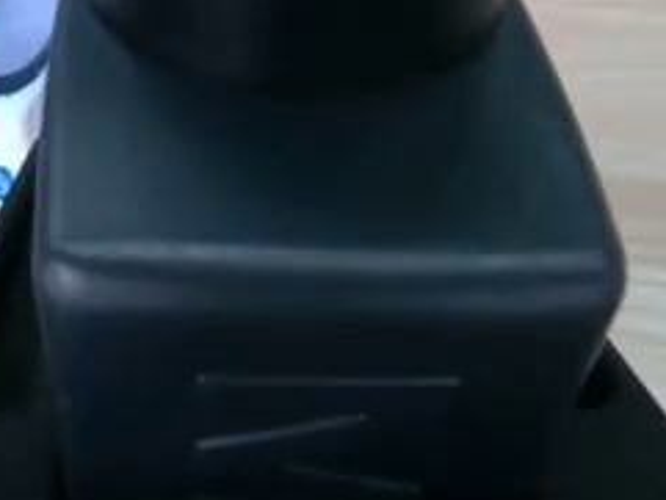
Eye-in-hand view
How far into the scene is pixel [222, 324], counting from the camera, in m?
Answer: 0.058 m
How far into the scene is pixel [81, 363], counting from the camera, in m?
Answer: 0.059 m
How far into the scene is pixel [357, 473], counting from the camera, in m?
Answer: 0.070 m
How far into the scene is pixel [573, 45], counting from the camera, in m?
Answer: 0.361 m
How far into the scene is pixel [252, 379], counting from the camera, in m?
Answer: 0.061 m
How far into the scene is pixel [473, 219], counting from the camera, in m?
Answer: 0.061 m
